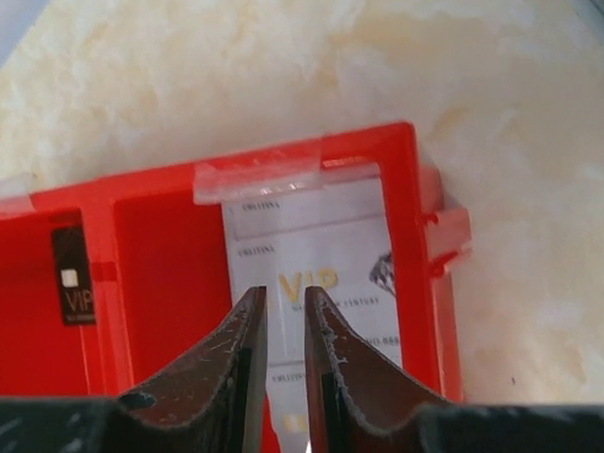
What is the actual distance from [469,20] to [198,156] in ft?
0.470

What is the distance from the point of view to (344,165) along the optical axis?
0.497ft

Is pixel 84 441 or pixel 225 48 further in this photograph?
pixel 225 48

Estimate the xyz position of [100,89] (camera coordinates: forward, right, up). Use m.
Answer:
(0.302, -0.116, 0.079)

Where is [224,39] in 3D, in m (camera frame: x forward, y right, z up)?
(0.261, -0.039, 0.092)

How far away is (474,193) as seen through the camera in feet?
0.695

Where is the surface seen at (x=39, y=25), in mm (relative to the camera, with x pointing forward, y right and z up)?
(322, -161, 124)

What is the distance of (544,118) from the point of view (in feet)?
0.652

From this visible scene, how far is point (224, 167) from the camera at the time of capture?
16.9 cm

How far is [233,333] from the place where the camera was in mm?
104

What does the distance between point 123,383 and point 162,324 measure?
0.026 meters

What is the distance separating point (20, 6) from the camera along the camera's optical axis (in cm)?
31.9

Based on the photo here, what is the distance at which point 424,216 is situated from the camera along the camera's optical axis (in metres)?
0.145

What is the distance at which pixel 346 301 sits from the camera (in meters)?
0.221

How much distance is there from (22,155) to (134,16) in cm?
12.2

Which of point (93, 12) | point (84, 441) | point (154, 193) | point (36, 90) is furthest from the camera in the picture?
point (36, 90)

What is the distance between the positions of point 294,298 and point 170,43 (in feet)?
0.493

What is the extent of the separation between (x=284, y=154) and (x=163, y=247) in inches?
3.06

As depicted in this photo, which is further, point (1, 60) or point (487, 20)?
point (1, 60)

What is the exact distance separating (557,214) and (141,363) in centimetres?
16.5

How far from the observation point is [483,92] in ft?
0.682

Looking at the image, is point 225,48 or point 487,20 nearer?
point 487,20

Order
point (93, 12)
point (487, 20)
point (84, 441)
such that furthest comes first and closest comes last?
1. point (93, 12)
2. point (487, 20)
3. point (84, 441)
